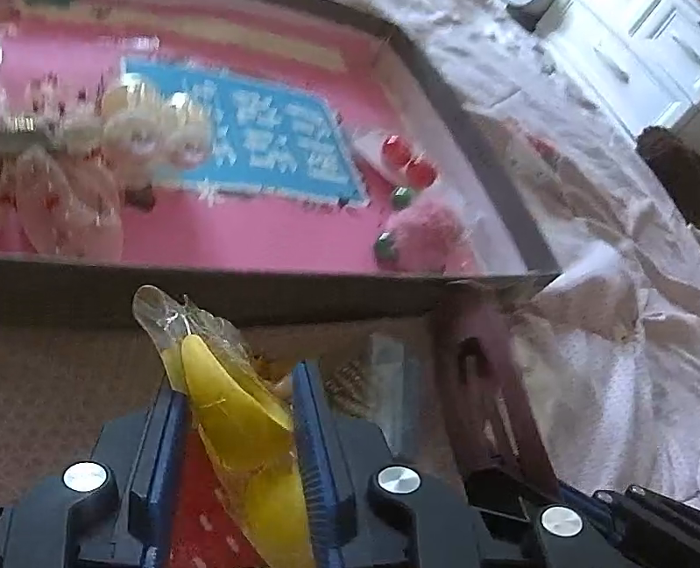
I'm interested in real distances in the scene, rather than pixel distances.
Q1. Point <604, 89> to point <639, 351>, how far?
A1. 121.6 centimetres

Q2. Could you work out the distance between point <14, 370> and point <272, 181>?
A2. 14.4 centimetres

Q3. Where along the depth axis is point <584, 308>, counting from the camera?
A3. 32.0 centimetres

